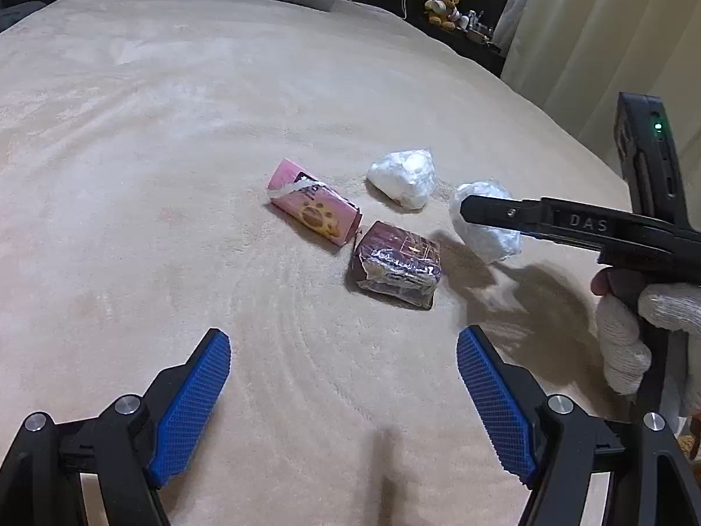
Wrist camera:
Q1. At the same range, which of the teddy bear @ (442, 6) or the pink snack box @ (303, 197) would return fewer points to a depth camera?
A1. the pink snack box

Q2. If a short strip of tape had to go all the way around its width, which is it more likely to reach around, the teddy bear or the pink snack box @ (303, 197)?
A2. the pink snack box

